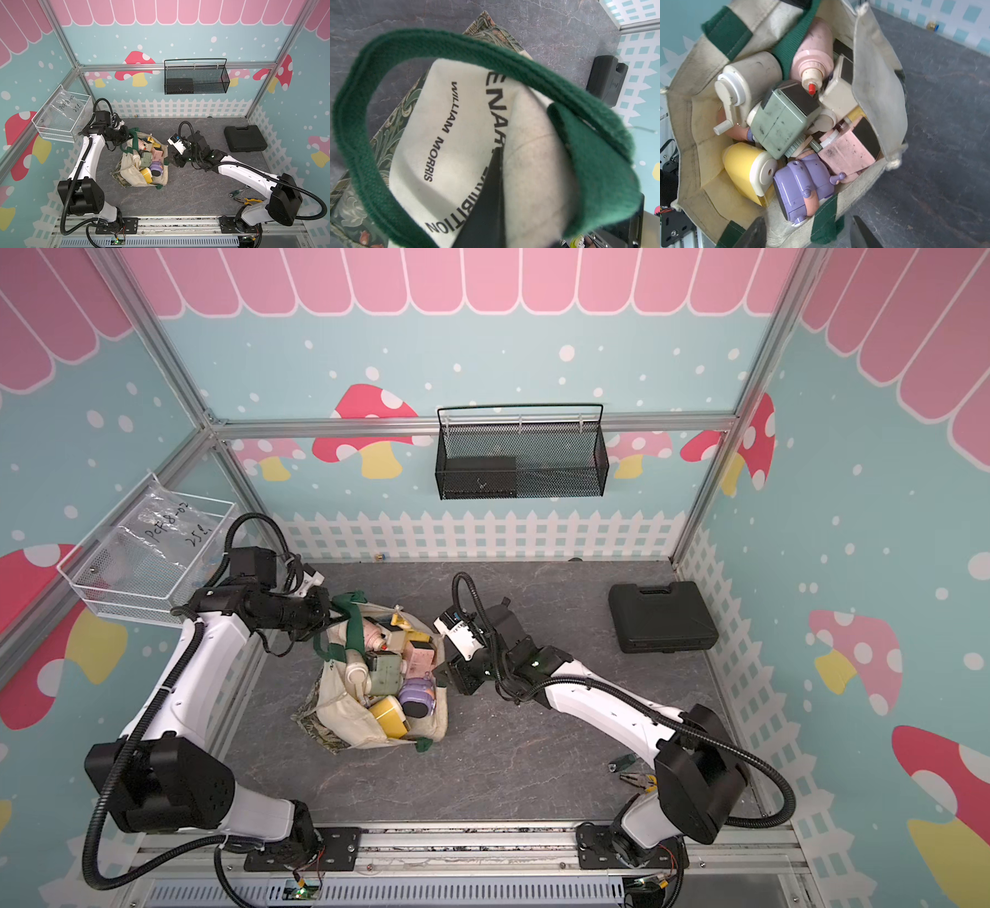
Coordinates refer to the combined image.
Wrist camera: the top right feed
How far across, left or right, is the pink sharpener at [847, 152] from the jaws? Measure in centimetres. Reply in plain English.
My estimate is 4.5 centimeters to the right.
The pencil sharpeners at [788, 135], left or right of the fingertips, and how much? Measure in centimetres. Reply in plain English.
That's 2.4 centimeters to the left.
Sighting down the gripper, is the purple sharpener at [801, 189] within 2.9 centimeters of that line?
no
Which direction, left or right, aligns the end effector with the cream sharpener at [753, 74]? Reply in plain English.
Going by the photo, left.
